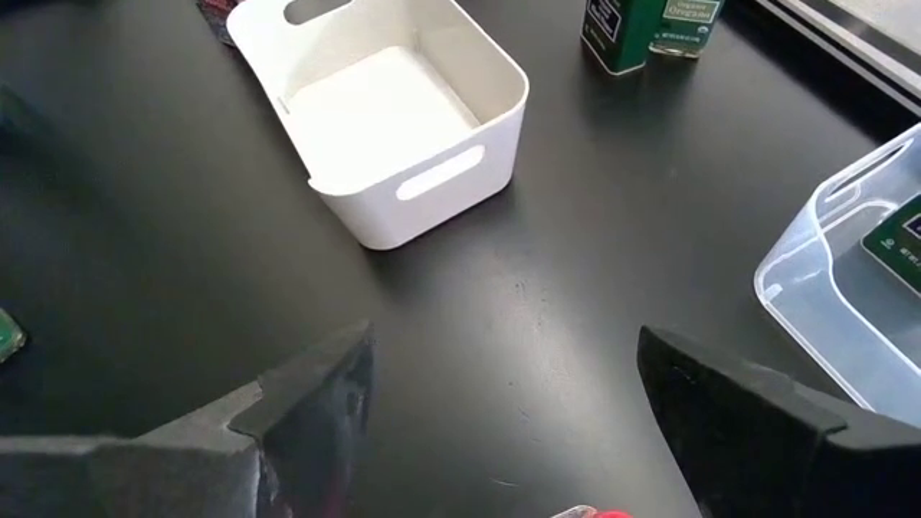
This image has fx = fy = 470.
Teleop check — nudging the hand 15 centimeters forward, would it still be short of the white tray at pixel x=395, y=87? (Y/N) Y
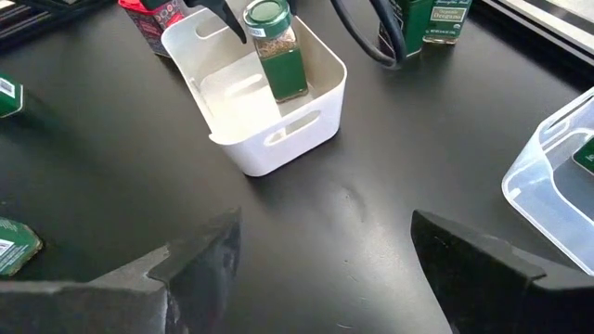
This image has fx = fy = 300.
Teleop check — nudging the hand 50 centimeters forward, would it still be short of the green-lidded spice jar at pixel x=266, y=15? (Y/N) N
